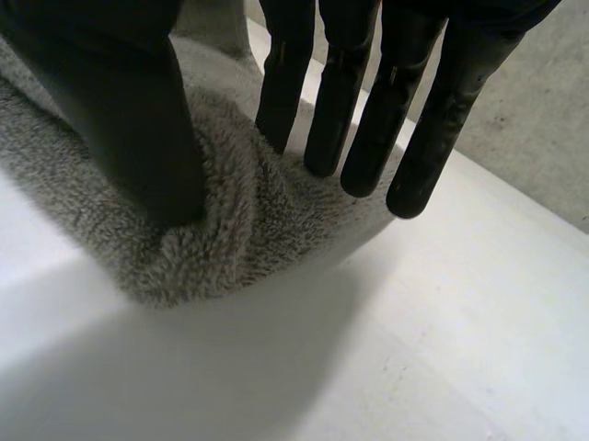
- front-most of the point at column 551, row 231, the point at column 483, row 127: the point at column 551, row 231
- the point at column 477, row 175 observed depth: 53.7 cm
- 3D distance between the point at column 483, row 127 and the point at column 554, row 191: 14.8 cm
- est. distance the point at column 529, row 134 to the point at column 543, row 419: 52.1 cm
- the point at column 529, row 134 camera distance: 56.4 cm
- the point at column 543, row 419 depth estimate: 17.0 cm
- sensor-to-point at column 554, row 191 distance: 56.5 cm
